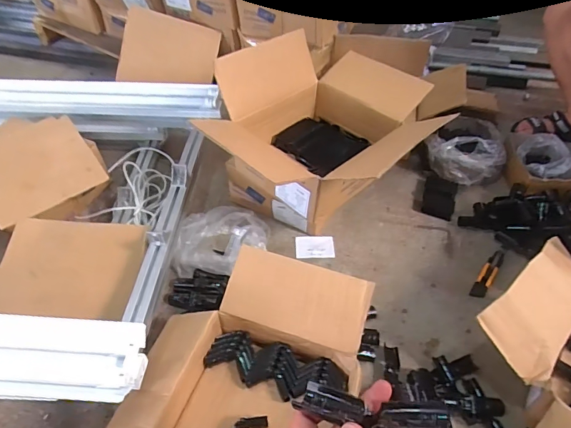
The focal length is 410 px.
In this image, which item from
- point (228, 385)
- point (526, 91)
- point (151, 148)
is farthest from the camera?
point (526, 91)

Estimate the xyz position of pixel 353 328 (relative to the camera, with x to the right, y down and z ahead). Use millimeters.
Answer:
(121, 204, 725)

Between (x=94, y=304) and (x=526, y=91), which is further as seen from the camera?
(x=526, y=91)

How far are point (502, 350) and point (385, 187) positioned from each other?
1.991 ft

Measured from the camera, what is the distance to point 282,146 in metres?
1.117

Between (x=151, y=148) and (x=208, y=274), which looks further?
(x=151, y=148)

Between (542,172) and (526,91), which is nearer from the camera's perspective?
(542,172)

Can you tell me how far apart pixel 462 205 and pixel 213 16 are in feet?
3.245

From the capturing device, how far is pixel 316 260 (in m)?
1.007

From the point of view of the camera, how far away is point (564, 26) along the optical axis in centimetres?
125.9

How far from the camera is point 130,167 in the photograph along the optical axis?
44.49 inches

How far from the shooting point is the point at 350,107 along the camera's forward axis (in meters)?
1.151

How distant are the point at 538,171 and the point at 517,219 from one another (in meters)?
0.207

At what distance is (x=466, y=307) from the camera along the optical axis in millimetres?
916

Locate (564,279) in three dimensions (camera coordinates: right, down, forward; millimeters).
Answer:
(526, 123, 769)

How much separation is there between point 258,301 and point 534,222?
0.738 meters

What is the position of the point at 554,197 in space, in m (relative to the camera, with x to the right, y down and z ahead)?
(0.736, -0.046, 1.117)

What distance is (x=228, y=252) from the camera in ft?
2.896

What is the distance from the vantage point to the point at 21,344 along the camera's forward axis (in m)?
0.660

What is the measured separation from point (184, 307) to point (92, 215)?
1.396 feet

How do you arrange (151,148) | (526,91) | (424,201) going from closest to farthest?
(424,201)
(151,148)
(526,91)

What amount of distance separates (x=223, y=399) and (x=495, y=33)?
2158 millimetres

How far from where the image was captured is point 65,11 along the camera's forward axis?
1.560m
